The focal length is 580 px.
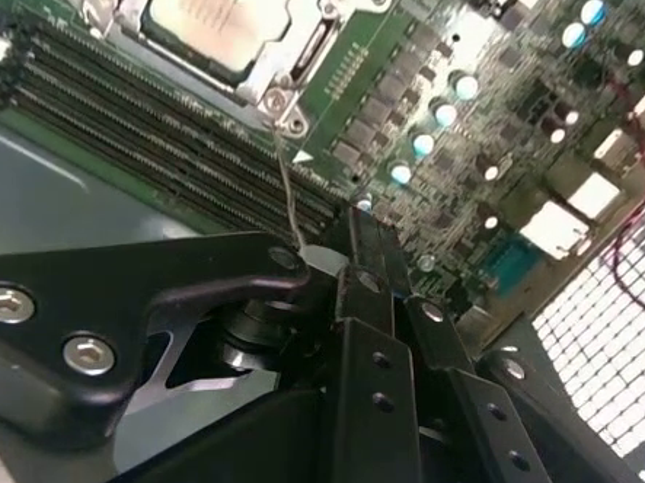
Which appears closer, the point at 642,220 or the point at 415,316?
the point at 415,316

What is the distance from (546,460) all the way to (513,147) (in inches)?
6.47

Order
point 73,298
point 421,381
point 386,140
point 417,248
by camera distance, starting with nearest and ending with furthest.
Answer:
1. point 73,298
2. point 421,381
3. point 386,140
4. point 417,248

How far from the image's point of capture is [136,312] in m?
0.08

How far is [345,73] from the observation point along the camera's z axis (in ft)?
0.74

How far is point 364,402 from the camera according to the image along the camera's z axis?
0.08m

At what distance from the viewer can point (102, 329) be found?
0.244ft

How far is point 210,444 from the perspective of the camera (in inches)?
2.79

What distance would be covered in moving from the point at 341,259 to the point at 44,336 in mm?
79

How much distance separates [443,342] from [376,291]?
1.8 centimetres

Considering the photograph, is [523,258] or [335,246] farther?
[523,258]

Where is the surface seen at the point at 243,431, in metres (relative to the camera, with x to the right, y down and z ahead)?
(-0.010, 0.025, 0.075)

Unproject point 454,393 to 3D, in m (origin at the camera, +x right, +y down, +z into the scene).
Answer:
(0.022, 0.025, 0.094)

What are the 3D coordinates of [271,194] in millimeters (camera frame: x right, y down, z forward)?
(-22, -20, 246)

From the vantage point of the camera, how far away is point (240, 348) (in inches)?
4.24

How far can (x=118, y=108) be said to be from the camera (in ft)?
0.75

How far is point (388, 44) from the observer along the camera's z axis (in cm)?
22.0

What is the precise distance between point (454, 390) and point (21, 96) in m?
0.21

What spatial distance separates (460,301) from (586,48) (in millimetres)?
112

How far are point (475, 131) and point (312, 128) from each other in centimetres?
6.6

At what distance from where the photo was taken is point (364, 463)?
6.9cm

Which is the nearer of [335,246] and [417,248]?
[335,246]

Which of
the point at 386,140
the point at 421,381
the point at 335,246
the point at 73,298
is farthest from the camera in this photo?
the point at 386,140
